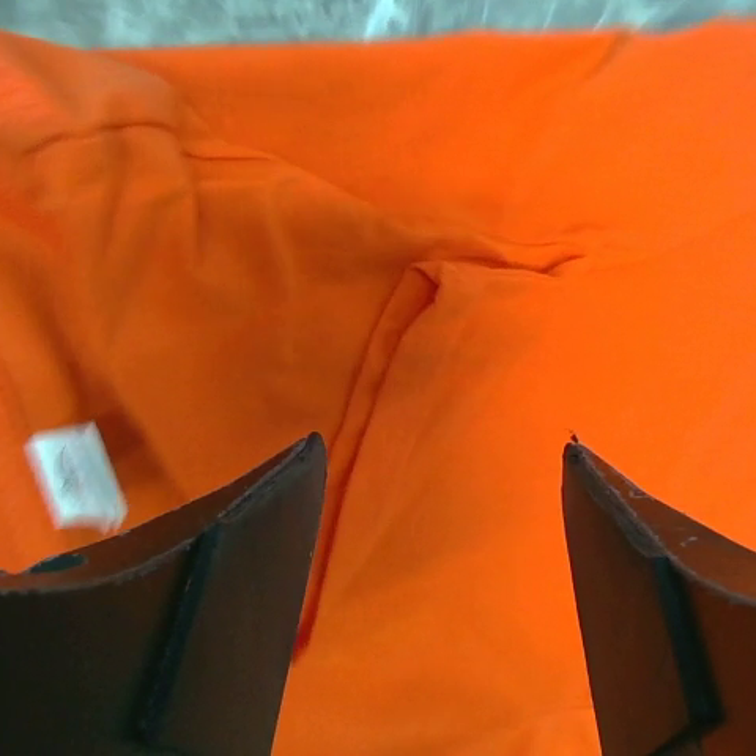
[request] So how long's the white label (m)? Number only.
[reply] 0.030
